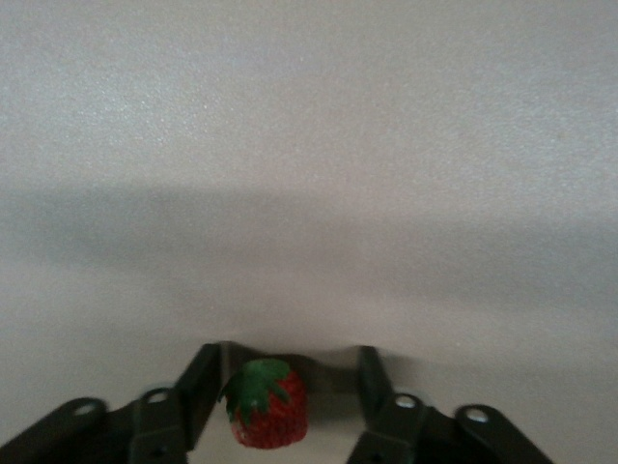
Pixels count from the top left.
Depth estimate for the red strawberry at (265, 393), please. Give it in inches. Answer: Around 5.1 inches.
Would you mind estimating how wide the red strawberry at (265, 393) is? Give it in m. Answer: Around 0.028 metres.
